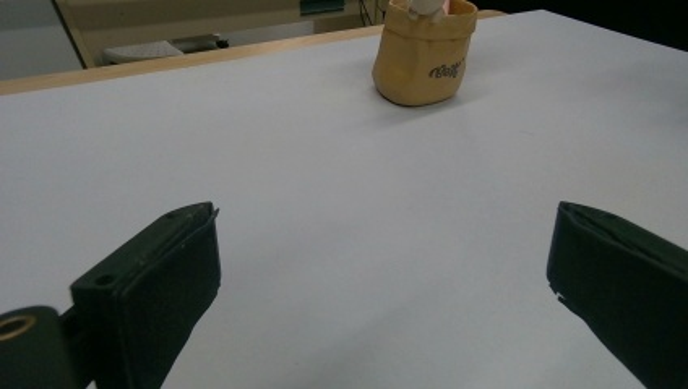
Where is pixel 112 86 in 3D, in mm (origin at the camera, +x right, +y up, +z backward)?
(-219, 102, -330)

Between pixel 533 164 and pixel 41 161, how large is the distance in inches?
13.84

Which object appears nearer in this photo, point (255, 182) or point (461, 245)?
point (461, 245)

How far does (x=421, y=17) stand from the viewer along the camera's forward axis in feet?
0.890

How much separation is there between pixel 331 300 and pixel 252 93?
0.761ft

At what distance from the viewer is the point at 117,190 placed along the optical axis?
0.731 ft

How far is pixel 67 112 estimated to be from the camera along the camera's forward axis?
0.292 meters

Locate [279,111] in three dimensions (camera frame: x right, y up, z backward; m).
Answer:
(-0.056, 0.073, -0.307)

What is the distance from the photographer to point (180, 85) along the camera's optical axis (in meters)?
0.338

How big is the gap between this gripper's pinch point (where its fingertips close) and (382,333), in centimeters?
7.2

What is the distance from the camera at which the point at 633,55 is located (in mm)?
448

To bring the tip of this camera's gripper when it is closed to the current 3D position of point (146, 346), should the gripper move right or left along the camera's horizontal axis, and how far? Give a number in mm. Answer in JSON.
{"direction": "left", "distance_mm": 44}

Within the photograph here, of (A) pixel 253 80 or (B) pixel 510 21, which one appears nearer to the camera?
(A) pixel 253 80

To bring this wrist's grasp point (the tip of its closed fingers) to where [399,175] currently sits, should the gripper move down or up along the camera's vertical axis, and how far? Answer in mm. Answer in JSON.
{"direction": "up", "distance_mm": 21}

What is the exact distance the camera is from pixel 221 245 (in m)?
0.193

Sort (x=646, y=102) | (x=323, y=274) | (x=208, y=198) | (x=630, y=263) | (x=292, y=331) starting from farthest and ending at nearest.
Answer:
(x=646, y=102) → (x=208, y=198) → (x=323, y=274) → (x=292, y=331) → (x=630, y=263)

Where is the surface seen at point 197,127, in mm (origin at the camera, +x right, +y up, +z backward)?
(-118, 54, -282)

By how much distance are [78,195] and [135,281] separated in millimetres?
208

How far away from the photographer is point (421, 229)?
0.208m

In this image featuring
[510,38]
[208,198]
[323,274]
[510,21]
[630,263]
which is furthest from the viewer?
[510,21]

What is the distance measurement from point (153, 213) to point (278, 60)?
9.72 inches

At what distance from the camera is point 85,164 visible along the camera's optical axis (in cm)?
24.1

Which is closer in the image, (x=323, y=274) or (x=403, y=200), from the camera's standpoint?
(x=323, y=274)

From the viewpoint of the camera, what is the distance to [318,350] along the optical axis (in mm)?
152

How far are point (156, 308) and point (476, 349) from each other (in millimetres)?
139

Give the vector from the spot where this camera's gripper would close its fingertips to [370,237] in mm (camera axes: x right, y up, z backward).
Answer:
(5, -17, -89)

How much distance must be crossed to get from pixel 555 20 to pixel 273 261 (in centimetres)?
61.3
